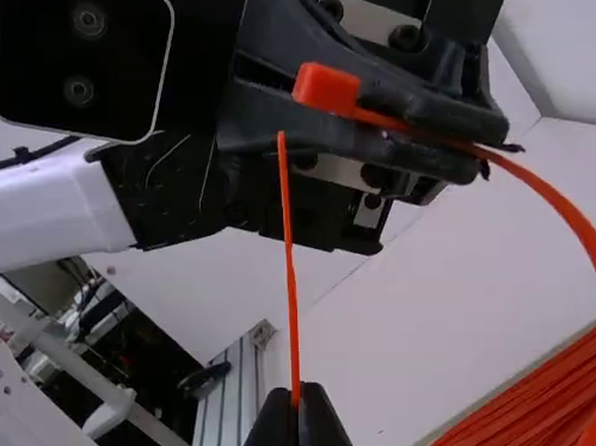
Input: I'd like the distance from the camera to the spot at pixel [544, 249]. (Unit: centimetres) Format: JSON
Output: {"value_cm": 57.2}
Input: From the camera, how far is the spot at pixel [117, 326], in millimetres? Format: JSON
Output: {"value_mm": 1795}
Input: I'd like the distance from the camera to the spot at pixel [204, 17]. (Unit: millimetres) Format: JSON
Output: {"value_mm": 142}
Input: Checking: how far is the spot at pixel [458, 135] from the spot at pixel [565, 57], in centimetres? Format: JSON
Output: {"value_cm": 76.1}
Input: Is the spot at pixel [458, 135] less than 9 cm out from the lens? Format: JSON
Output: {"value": true}
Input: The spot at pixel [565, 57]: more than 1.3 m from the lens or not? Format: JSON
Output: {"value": false}
